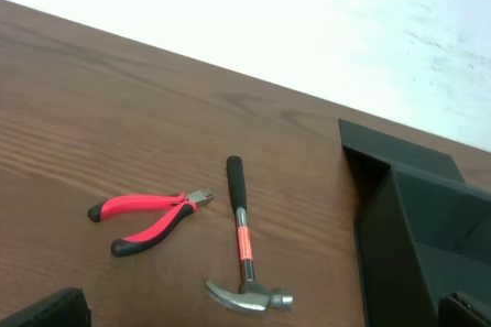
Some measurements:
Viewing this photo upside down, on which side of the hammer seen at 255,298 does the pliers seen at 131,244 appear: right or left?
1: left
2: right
2
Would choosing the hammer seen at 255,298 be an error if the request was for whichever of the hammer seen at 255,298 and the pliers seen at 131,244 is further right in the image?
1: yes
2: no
2
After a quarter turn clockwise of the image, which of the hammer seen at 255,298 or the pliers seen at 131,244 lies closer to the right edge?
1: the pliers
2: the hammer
1
